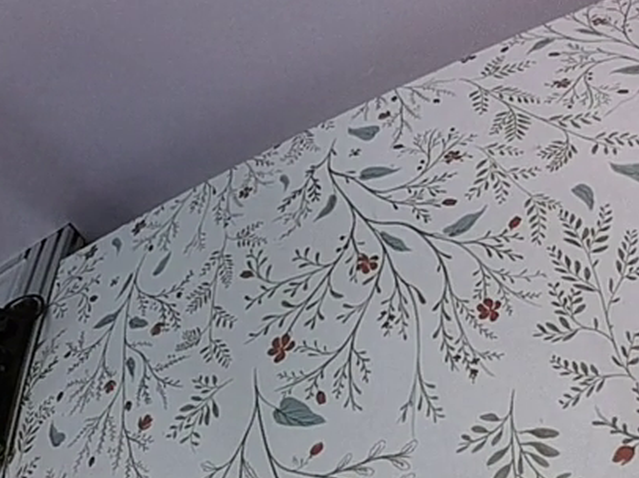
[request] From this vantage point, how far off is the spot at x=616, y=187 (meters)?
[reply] 0.294 meters
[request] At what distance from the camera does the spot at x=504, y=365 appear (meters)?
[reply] 0.252 meters
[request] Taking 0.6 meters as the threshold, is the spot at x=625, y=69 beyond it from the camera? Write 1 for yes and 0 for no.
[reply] 0
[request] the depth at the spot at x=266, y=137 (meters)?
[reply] 0.557 meters
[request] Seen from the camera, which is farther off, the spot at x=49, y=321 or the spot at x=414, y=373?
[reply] the spot at x=49, y=321
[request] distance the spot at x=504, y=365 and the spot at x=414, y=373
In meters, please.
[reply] 0.047 meters
